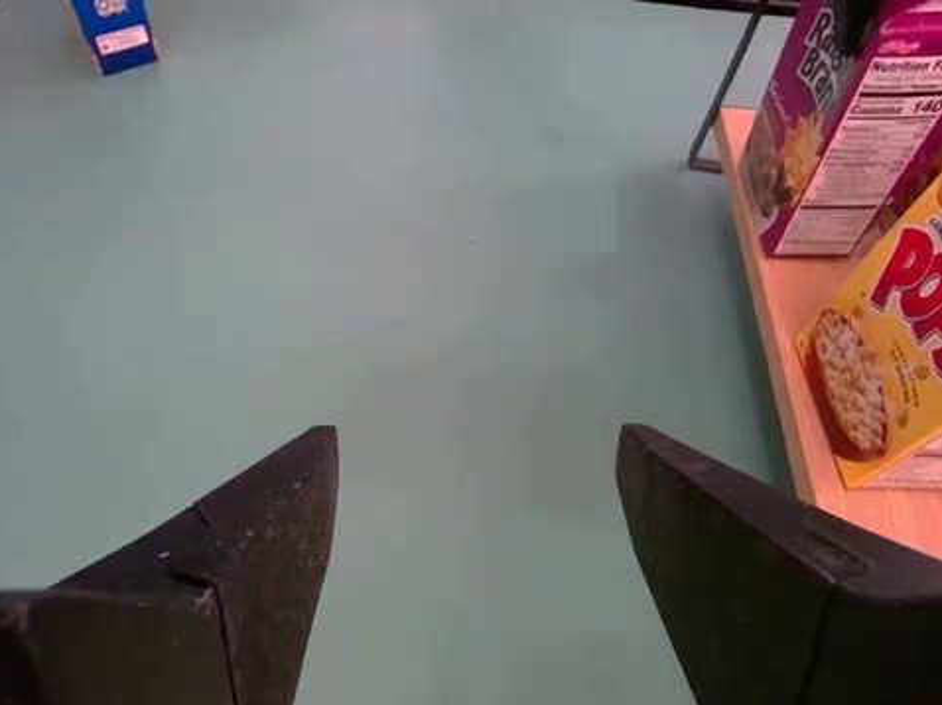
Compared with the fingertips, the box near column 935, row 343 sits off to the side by 15.4 centimetres to the right.
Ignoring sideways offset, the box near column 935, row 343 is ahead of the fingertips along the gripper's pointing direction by 10.0 centimetres.
